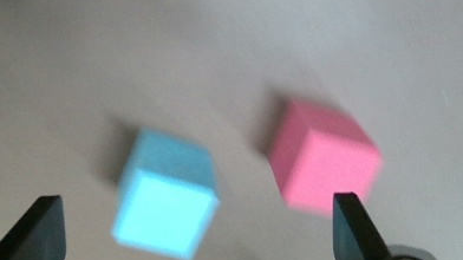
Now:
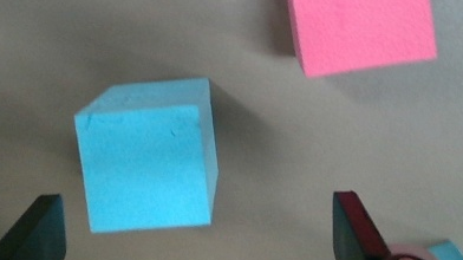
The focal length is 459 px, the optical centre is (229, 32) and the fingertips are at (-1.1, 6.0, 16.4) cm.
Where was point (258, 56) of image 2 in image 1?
[246, 150]
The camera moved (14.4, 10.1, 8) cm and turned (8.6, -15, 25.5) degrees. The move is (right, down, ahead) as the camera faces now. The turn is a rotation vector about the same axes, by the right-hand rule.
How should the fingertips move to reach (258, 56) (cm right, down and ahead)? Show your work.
Same point in image 1: (246, 150)
Lens distortion: small
Corrected for the turn = (246, 150) rotated by (-8.6, 15, -25.5) degrees = (443, 185)
Shift in x = 443 - 258 = 185 px
Pixels from centre = 443 - 229 = 214 px
Depth = (focal length * move right - pixels from centre * move ahead) / shift = (459 * 14.4 - 214 * 8) / 185 = (6609.6 - 1712) / 185 = 4897.6 / 185 = 26.5 cm
Right of the camera = (x - centre x) * depth / focal length = (258 - 229) * 26.5 / 459 = 1.7 cm
Down from the camera = (y - centre y) * depth / focal length = (56 - 32) * 26.5 / 459 = 1.4 cm
Offset = (right, down, depth) - fingertips = (1.7, 1.4, 26.5) - (-1.1, 6.0, 16.4) = (2.8, -4.6, 10.1) cm
Between the fingers? no
